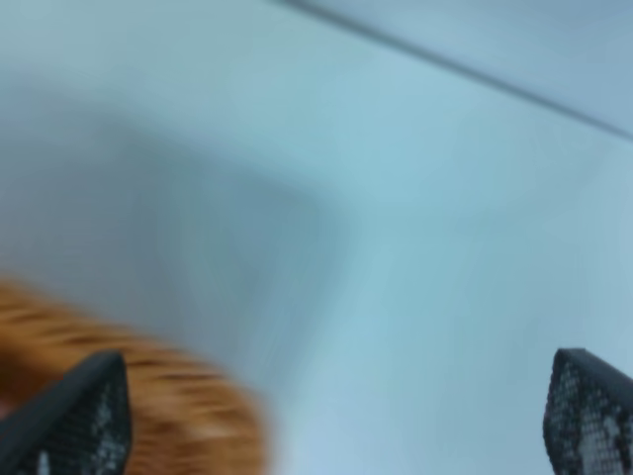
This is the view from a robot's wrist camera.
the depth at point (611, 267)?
Looks like 31.8 centimeters.
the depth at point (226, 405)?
Looks like 25.0 centimeters.
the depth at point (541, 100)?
Looks like 33.0 centimeters.
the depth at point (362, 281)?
Looks like 32.2 centimeters.
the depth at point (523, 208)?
Looks like 32.4 centimeters.
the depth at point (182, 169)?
Looks like 33.2 centimeters.
